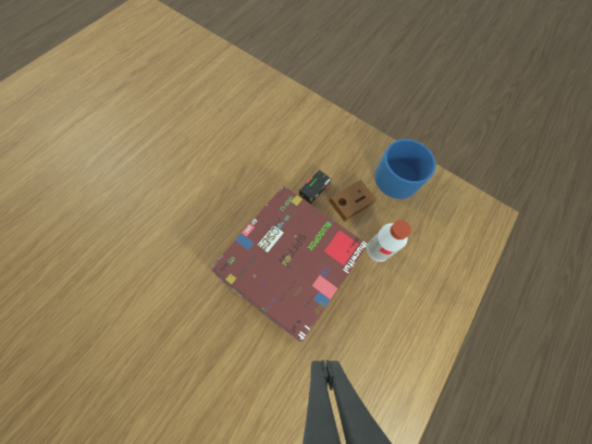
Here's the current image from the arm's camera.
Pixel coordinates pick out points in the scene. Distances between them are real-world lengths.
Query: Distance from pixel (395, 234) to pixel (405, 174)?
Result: around 9 inches
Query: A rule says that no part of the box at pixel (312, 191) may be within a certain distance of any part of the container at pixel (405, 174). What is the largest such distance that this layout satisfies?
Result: around 4 inches
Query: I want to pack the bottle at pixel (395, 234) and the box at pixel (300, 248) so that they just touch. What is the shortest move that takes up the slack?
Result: around 1 inch
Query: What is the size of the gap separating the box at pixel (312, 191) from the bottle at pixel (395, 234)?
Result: around 5 inches
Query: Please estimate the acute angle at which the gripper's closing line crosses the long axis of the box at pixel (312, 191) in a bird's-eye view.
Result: around 50 degrees
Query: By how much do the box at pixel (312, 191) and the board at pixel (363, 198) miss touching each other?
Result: around 1 inch
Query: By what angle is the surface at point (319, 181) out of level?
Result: around 1 degree
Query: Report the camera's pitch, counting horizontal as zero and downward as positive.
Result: around 67 degrees
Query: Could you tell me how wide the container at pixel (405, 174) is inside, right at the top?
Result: around 4 inches
